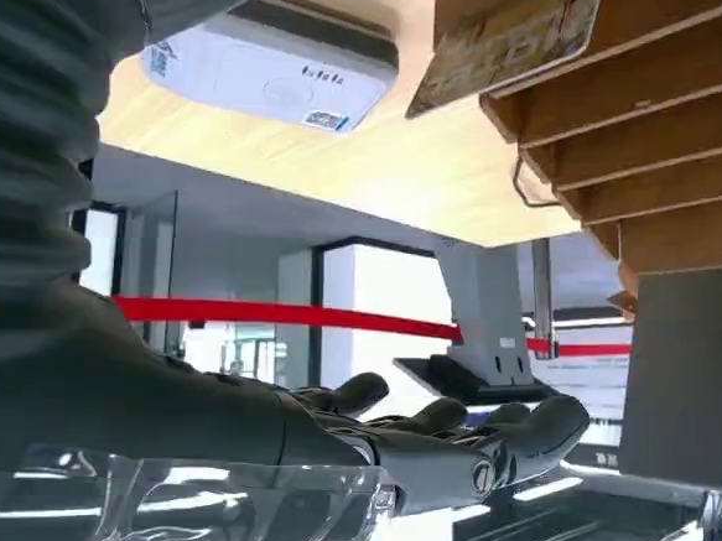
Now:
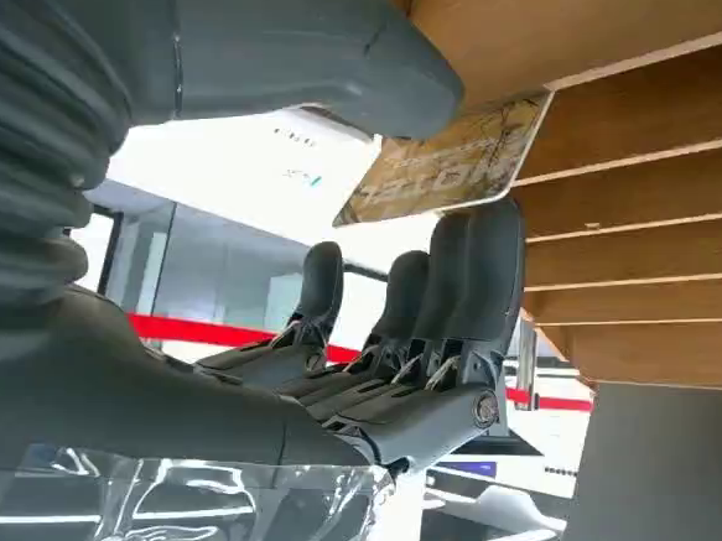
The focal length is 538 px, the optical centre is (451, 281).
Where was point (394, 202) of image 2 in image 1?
[468, 82]
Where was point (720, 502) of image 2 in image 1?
out of view
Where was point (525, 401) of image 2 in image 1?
[545, 350]
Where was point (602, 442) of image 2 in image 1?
[650, 342]
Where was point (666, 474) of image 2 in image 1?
[716, 362]
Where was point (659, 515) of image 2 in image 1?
[713, 399]
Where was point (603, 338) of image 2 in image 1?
[650, 231]
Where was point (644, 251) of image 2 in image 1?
[693, 128]
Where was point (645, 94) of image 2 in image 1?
out of view
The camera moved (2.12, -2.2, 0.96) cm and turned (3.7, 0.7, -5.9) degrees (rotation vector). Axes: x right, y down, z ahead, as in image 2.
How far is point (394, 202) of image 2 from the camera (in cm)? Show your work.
Match in image 1: (468, 82)
Lens distortion: small
With the camera's turn undone = (468, 82) rotated by (-3.7, -0.7, 5.9) degrees = (479, 123)
Shift in x = 479 − 394 = 85 px
Pixels from centre = 479 − 451 = 28 px
Depth = (focal length × move right − pixels from centre × move ahead) / shift = (538 × 2.12 − 28 × 0.96) / 85 = (1140.56 − 26.88) / 85 = 1113.68 / 85 = 13.1 cm
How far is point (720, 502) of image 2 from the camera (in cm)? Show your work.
Match in image 1: out of view, so can't triangulate
Estimated depth ≈ 24.1 cm
